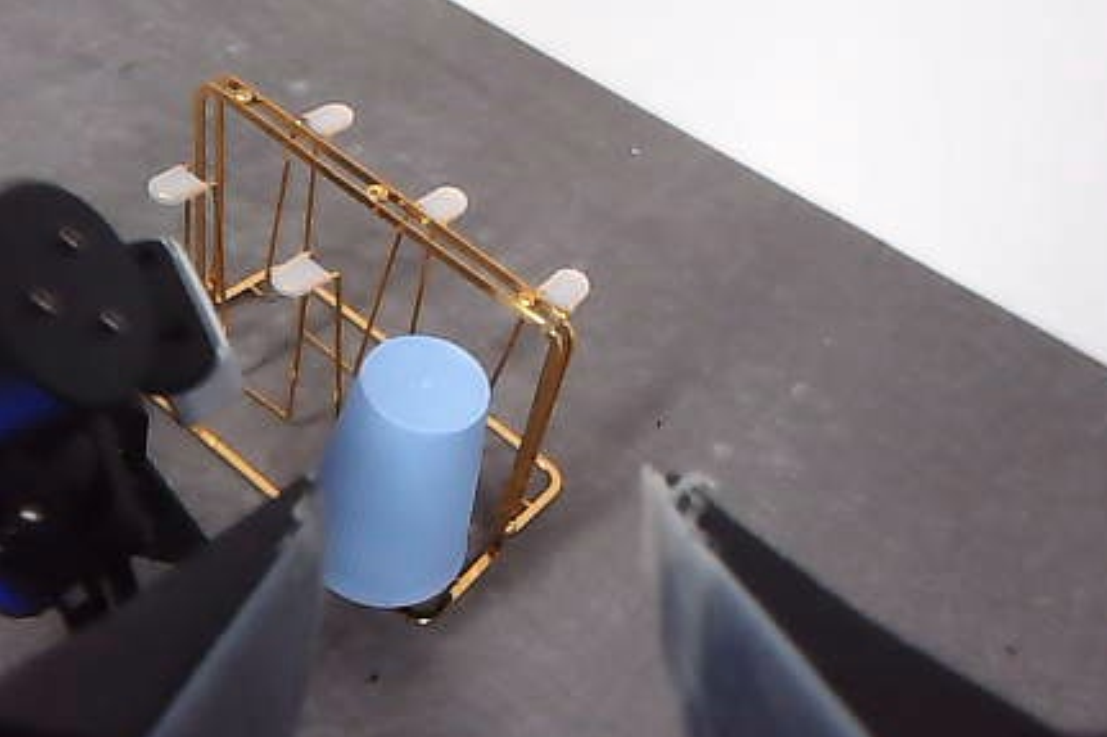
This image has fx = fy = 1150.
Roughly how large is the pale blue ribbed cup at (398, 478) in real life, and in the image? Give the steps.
Physical span ≈ 12.4 cm
Edges: (377, 604), (422, 338)
Span in the image = √((422 − 377)² + (604 − 338)²) = 270 px
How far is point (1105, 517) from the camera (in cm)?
71.7
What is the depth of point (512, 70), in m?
0.926
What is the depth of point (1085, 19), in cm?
72.3
